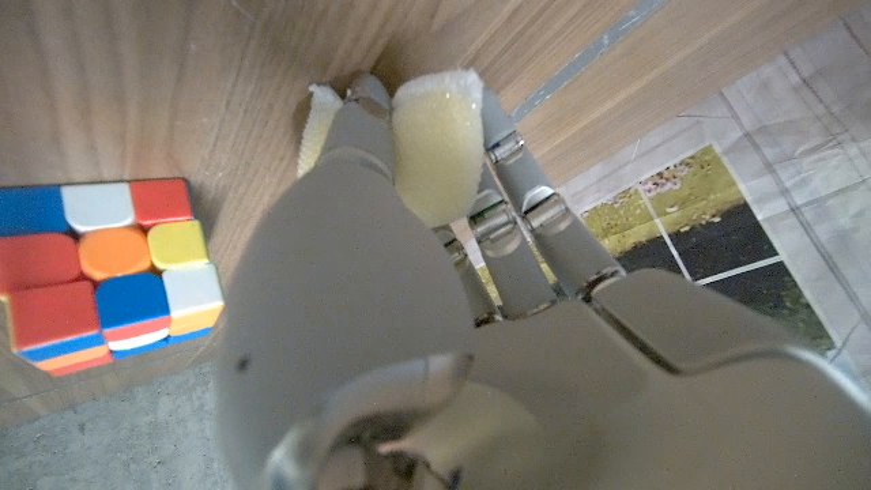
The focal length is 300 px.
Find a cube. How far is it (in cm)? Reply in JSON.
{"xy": [98, 203], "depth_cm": 11.4}
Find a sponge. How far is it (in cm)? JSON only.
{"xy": [324, 97], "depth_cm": 11.5}
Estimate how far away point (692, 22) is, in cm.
17.7
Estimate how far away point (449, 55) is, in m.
0.127
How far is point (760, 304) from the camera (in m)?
0.310
